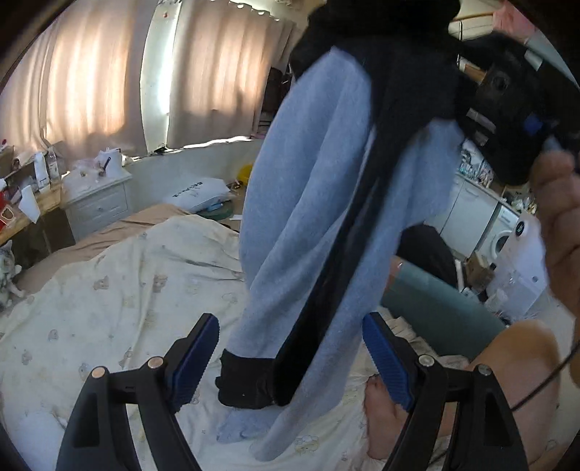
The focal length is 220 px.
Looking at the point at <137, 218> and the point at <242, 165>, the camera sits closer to the point at <137, 218>.
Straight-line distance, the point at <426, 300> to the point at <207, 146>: 204.4 cm.
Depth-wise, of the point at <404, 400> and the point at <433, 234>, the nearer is the point at <404, 400>.
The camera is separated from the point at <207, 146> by 180.4 cm.
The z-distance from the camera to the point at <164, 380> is 7.0 cm.
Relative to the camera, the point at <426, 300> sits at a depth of 54.0 cm.
